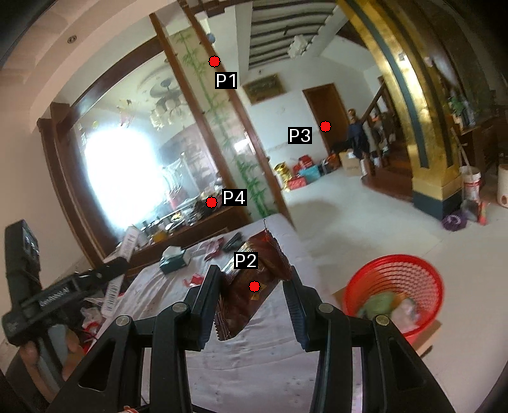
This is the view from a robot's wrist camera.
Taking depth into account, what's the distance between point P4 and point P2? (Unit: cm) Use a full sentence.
The estimated distance from point P2 to point P4 is 117 cm.
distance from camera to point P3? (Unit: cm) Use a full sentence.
Measured from the camera, point P3 is 429 cm away.
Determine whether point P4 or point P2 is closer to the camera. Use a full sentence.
Comparing point P4 with point P2, the nearer to the camera is point P2.
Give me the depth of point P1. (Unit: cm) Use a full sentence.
The camera sees point P1 at a depth of 96 cm.
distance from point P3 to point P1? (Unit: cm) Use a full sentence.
The actual distance between point P3 and point P1 is close to 417 cm.
